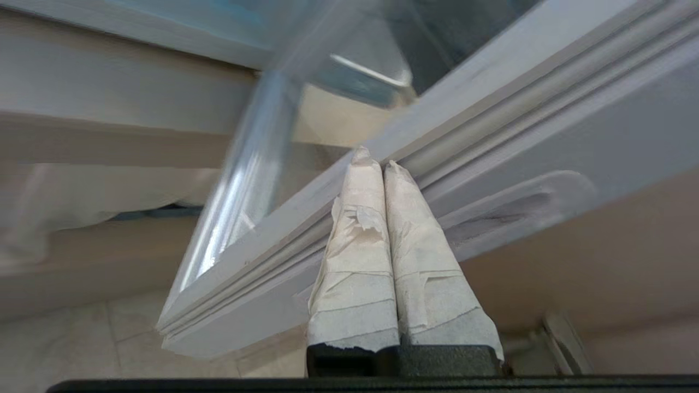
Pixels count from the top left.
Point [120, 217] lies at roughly 76 centimetres from the camera.
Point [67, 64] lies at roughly 33 centimetres from the camera.
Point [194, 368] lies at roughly 109 centimetres from the camera.
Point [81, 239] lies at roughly 69 centimetres from the camera.
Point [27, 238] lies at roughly 61 centimetres from the camera.
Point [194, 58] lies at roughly 44 centimetres from the camera.
